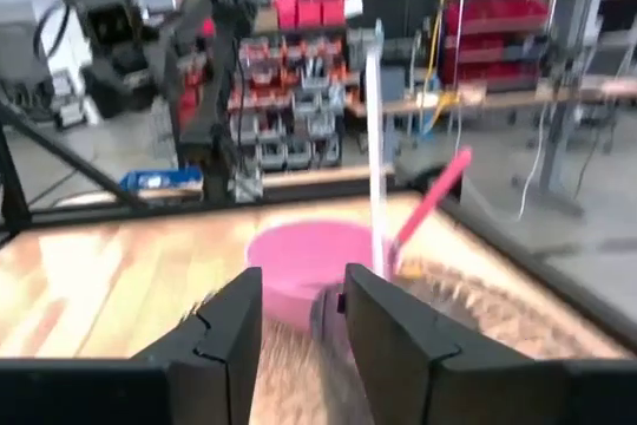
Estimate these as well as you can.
(1) Estimate the sideways and vertical offset of the cup near (x=329, y=309) from the gripper's line of sight. Answer in centimeters.
Solution: right: 2.9, down: 7.7
(2) How far forward until the jaws are level with the cup near (x=329, y=309)? Answer in centimeters. Digits only.
Solution: 9.7
